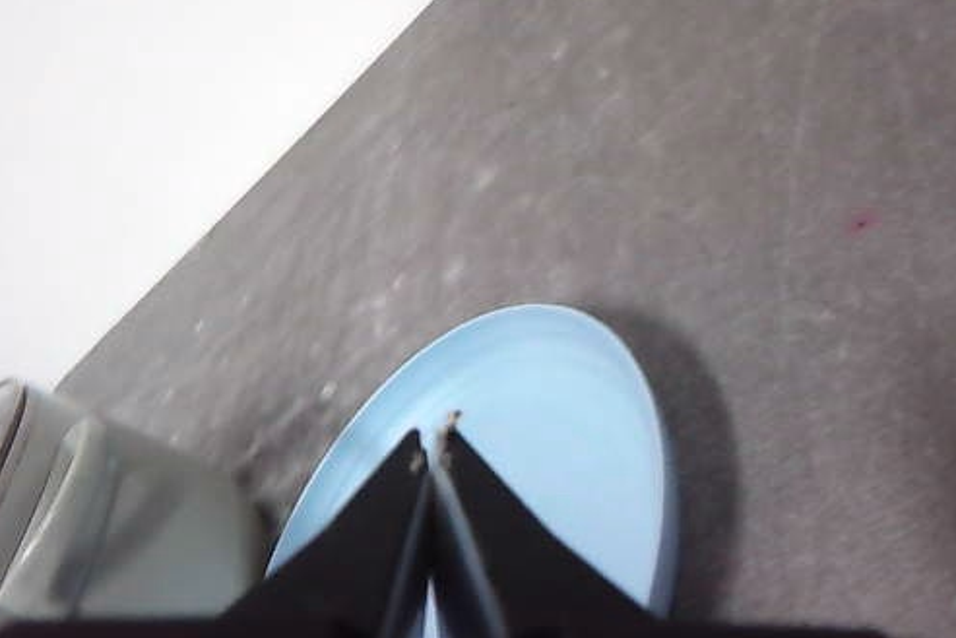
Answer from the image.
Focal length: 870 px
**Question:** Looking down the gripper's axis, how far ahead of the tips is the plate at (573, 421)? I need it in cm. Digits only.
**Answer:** 15.0

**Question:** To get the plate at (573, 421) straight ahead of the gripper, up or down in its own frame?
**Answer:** down

